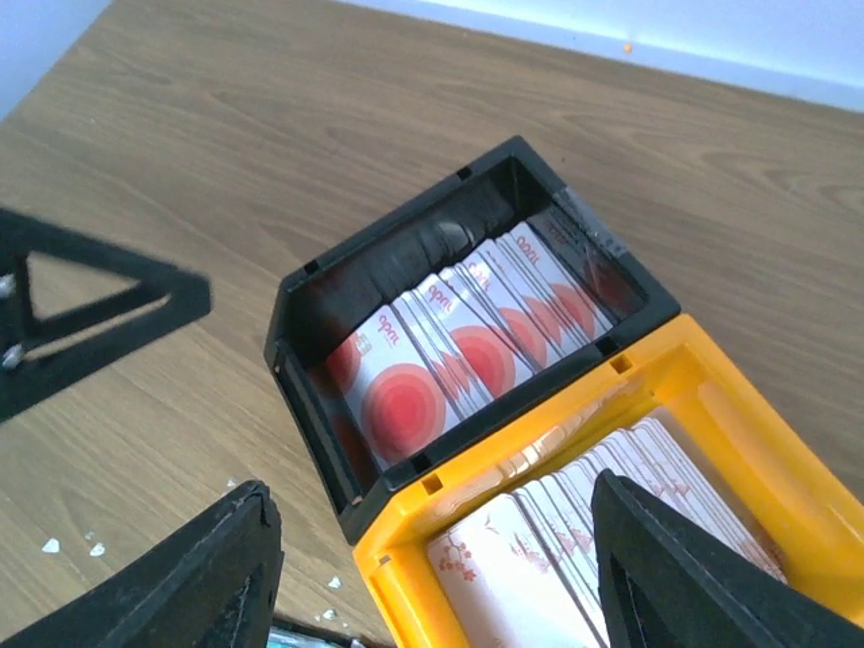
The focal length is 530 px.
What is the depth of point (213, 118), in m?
0.43
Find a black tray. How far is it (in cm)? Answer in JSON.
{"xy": [328, 297], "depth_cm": 27.5}
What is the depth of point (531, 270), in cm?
29.0
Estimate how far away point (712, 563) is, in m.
0.06
